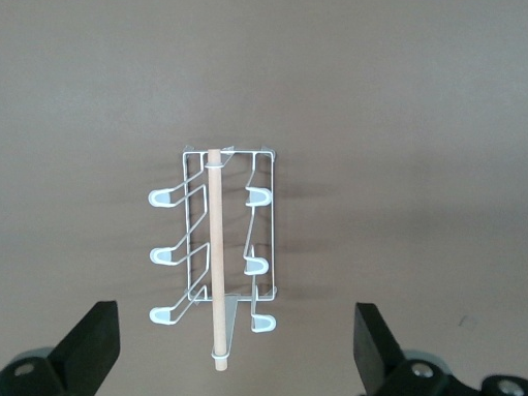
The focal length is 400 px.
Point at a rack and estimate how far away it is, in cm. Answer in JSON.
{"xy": [192, 183], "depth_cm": 59.7}
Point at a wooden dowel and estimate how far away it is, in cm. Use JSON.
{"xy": [213, 154], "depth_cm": 41.5}
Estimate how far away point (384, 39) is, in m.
0.569
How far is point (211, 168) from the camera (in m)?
0.417
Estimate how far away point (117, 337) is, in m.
0.157
